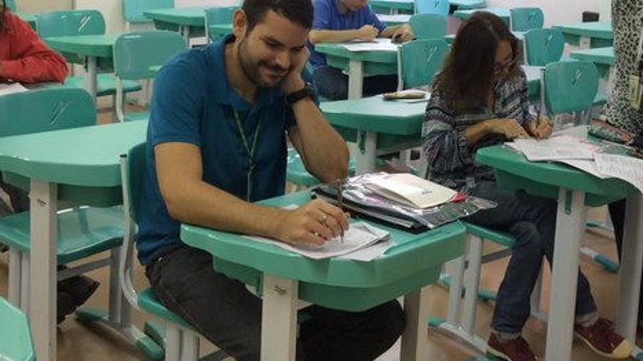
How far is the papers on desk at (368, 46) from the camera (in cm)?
464.5
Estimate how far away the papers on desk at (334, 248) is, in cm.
166.6
